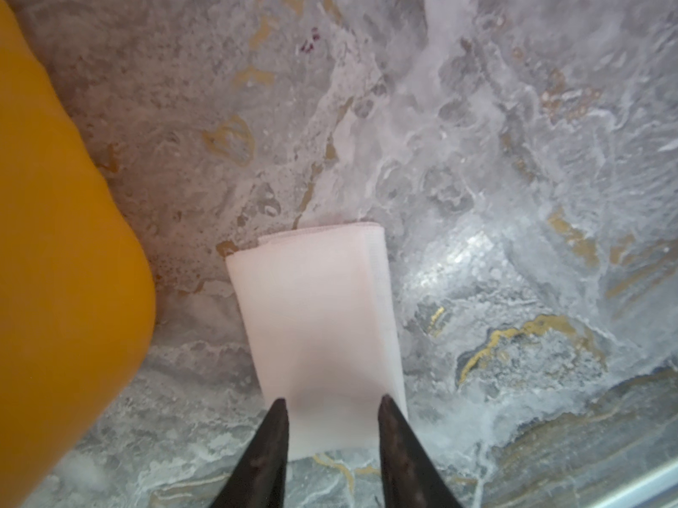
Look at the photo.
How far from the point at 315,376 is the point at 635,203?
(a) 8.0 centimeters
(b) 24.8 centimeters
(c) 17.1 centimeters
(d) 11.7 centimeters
d
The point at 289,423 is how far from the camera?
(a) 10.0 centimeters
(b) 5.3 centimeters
a
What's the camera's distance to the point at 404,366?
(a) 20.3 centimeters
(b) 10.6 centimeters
b
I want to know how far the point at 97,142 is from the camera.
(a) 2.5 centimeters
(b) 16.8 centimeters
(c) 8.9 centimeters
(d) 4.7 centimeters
c
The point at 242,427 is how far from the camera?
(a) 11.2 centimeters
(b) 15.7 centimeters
a
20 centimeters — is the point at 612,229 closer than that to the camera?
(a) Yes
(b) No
a
